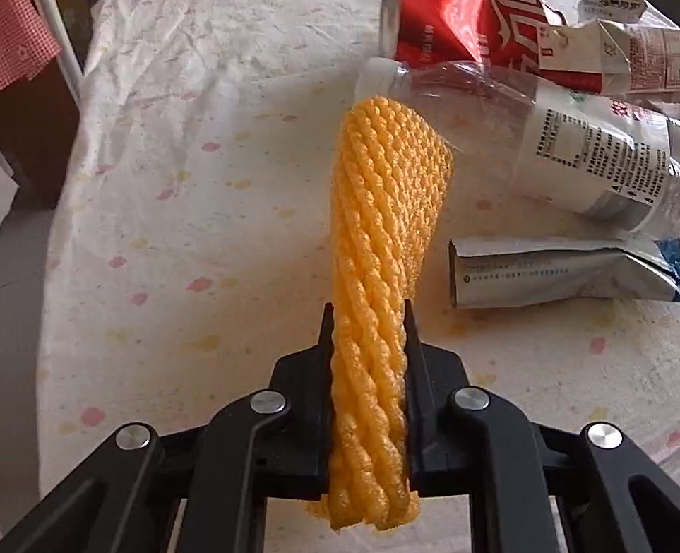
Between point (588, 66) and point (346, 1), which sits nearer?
point (588, 66)

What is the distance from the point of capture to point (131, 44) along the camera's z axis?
299 mm

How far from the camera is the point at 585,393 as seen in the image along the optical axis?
151 mm

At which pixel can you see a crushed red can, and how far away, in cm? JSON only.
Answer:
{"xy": [463, 27], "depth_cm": 20.1}

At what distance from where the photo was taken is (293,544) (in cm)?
13.0

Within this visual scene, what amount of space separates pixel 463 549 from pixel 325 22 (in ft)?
1.136

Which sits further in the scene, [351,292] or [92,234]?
[92,234]

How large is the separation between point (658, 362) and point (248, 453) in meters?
0.177

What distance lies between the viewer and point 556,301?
0.566ft

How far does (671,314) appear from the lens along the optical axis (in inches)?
6.43

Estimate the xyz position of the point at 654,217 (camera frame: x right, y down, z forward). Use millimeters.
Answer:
(142, -22, 157)

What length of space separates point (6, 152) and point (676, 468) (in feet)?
4.360

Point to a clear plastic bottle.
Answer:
(563,143)

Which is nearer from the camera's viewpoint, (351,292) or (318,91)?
(351,292)

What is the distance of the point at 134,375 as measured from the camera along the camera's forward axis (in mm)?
162

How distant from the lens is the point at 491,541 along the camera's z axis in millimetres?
49

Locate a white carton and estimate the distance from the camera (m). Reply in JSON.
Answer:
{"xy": [639, 54], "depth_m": 0.156}

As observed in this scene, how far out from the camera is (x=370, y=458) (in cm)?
7.3

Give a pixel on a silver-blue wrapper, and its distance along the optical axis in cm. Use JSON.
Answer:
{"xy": [568, 275], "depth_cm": 16.0}

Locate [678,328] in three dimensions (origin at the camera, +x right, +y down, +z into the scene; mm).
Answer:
(159, 31, 159)

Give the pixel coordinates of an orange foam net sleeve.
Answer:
(381,200)

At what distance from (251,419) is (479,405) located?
0.041 m
